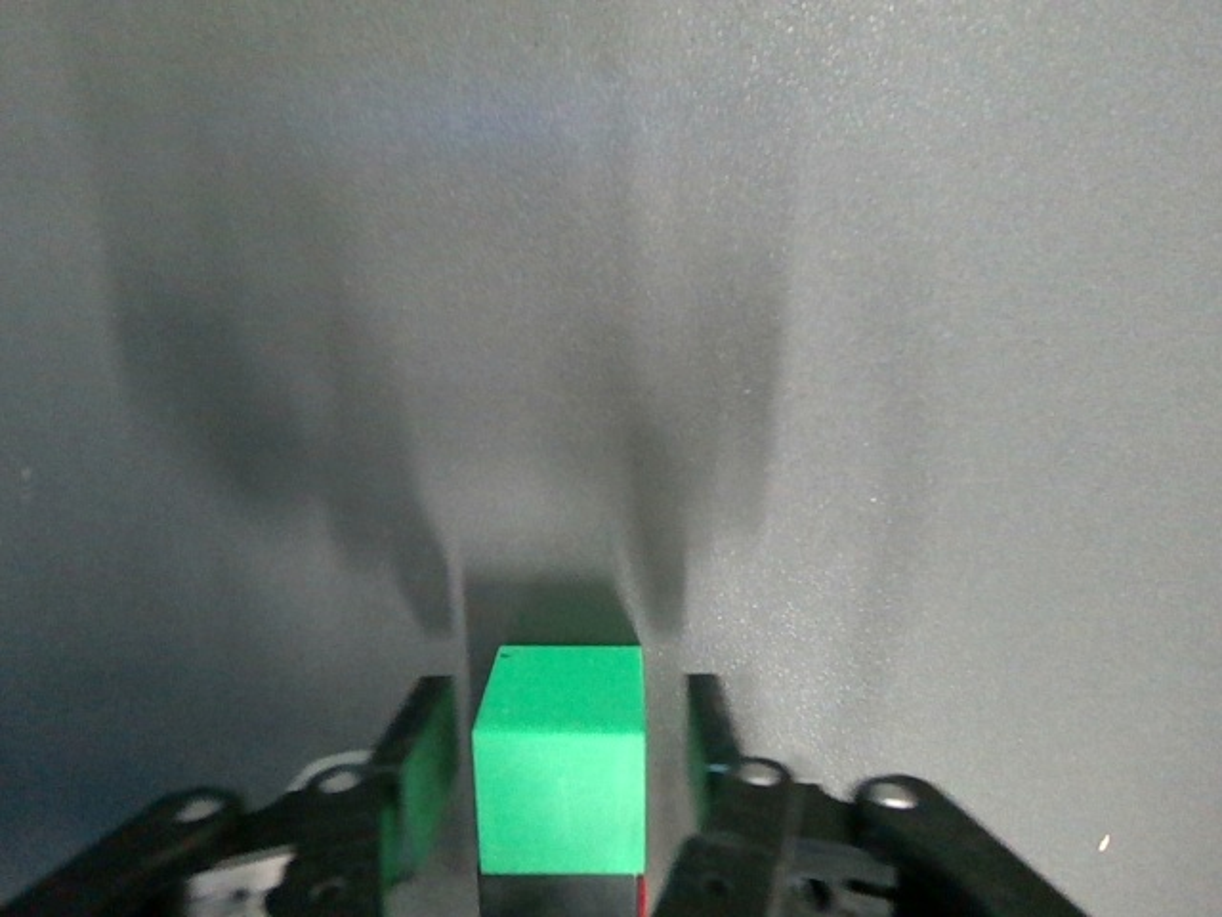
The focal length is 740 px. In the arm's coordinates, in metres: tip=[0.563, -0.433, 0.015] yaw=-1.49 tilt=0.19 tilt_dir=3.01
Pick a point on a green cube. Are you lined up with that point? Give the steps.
Green cube: at (558, 782)
Where the gripper would land: (570, 746)
Gap right in the picture ~ 0.001 m
Gap up in the picture ~ 0.012 m (measured in the arm's xy plane; from this camera angle, the point appears below the landing spot)
Picture right, in the arm's axes = (cos(yaw), sin(yaw)) = (cos(-1.49), sin(-1.49)) = (0.081, -0.997)
Picture up, in the arm's axes = (-sin(yaw), cos(yaw)) = (0.997, 0.081)
Move = gap right * picture right + gap up * picture up = 0.001 * (0.081, -0.997) + 0.012 * (0.997, 0.081) = (0.012, 0.000) m
Target = tip + move = (0.563, -0.433) + (0.012, 0.000) = (0.575, -0.433) m
Distance to move = sqrt(0.012**2 + 0.000**2) = 0.012 m
Lined up (within 0.02 m)? 0.012 < 0.02, so yes
